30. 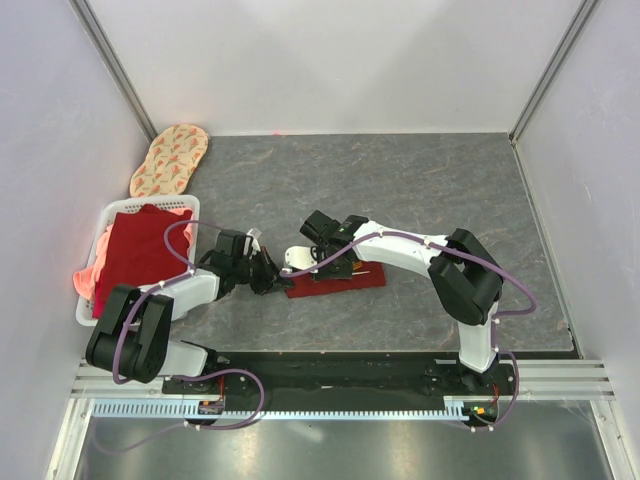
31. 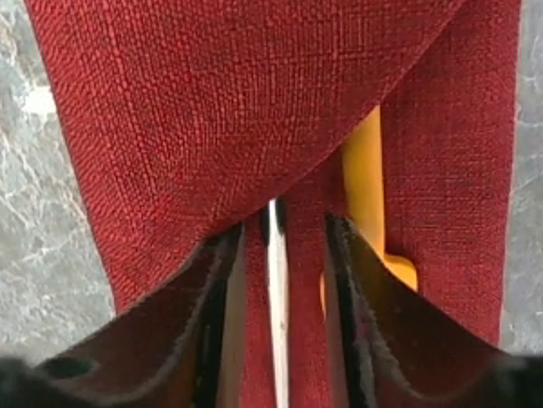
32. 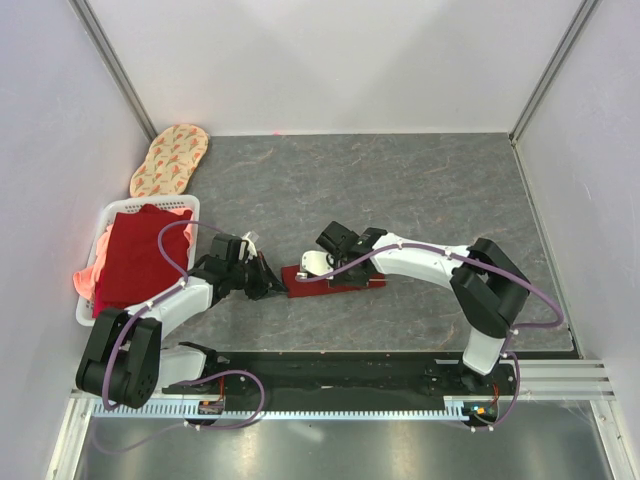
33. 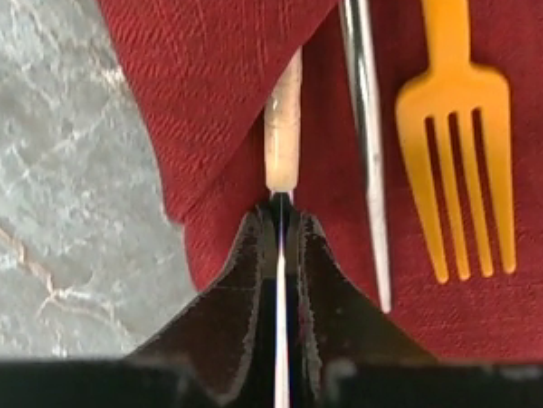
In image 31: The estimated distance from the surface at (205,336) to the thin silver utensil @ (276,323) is 0.061 metres.
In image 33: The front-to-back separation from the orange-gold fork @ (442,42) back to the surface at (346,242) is 0.033 metres.
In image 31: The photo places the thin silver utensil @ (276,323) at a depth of 0.165 metres.
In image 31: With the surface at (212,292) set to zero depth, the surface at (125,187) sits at 0.025 metres.
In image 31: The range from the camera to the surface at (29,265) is 0.184 metres.
